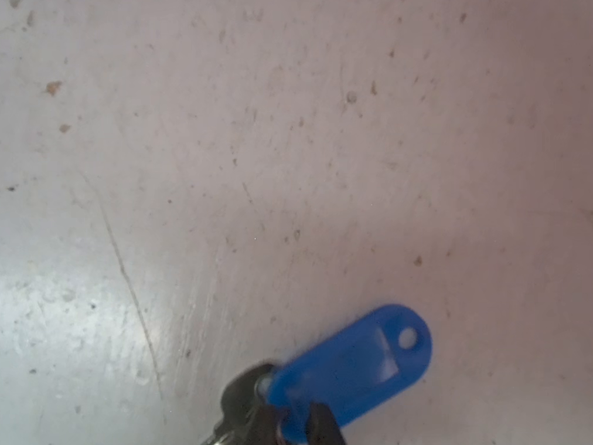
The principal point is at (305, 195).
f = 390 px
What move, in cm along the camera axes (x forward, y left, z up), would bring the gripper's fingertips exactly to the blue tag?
(1.2, -2.4, 1.0)

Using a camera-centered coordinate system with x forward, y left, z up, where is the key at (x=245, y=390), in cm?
(10.7, 1.1, -4.8)

